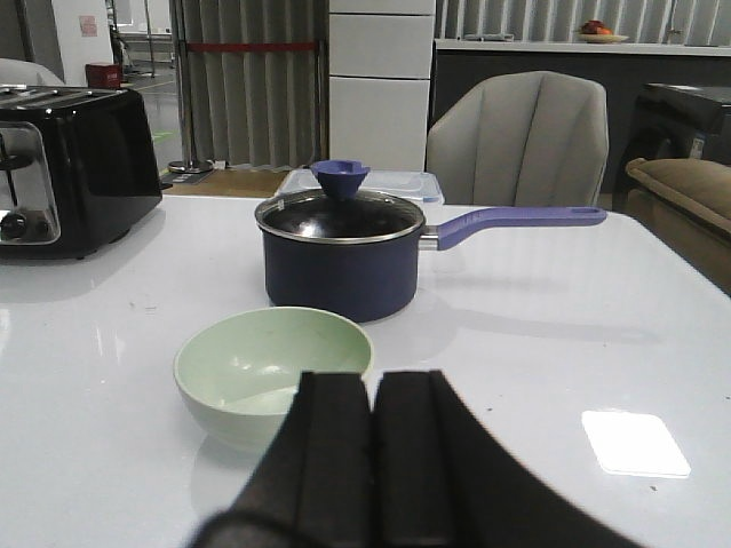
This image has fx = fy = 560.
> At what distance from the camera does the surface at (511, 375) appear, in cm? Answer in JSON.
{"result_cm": 47.6}
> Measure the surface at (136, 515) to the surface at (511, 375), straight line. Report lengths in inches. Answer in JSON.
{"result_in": 11.7}
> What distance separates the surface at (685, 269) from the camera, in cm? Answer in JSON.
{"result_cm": 69.6}
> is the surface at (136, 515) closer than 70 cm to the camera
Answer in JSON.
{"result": true}
